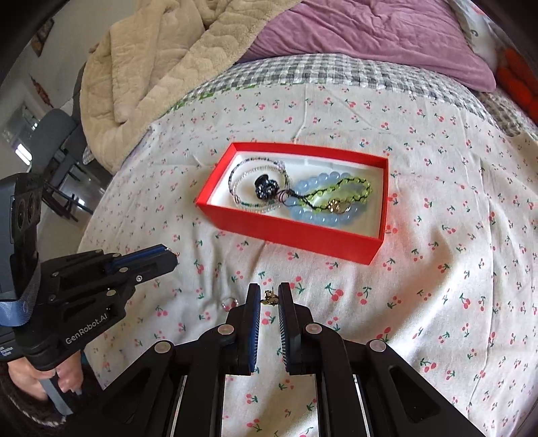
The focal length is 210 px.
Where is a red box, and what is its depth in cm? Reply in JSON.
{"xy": [331, 241], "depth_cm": 17.0}
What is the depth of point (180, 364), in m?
0.062
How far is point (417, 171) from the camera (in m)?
0.203
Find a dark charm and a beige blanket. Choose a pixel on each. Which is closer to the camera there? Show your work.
Dark charm: at (268, 187), depth ≈ 19.7 cm
Beige blanket: at (135, 88), depth ≈ 44.5 cm
Comparison: 19.7 < 44.5
Closer to the camera: dark charm
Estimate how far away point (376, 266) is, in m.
0.182
